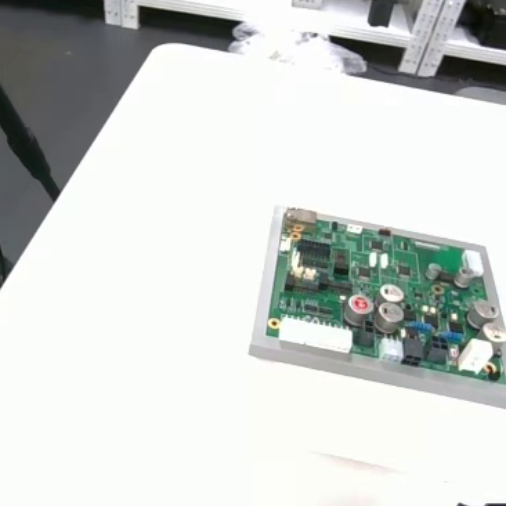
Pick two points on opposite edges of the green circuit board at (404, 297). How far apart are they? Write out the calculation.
Physical size ≈ 17.2 cm
Endpoints: (276, 270), (498, 318)
Size in the image = √((498 − 276)² + (318 − 270)²) = 227 px
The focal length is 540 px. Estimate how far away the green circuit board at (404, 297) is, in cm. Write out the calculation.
Depth = focal length × physical size / size in the image = 540 × 17.2 / 227 = 40.9 cm
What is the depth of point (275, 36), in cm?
228.2
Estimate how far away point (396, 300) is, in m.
0.415
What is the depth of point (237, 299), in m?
0.613
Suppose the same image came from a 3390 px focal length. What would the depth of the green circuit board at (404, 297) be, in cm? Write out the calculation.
Depth = focal length × physical size / size in the image = 3390 × 17.2 / 227 = 256.9 cm
